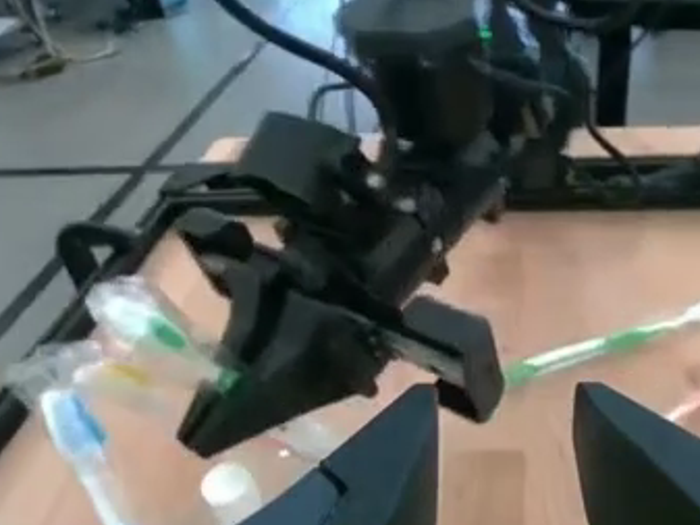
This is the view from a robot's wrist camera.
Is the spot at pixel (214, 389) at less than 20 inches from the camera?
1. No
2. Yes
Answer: 2
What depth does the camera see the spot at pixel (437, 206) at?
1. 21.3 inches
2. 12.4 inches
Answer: 2
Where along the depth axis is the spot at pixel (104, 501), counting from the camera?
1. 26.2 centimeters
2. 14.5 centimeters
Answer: 1
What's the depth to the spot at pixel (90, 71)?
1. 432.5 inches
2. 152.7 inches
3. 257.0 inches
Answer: 2
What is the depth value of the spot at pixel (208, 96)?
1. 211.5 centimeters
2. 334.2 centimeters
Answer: 2
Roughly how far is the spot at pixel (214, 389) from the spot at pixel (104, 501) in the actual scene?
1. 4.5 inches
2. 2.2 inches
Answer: 2
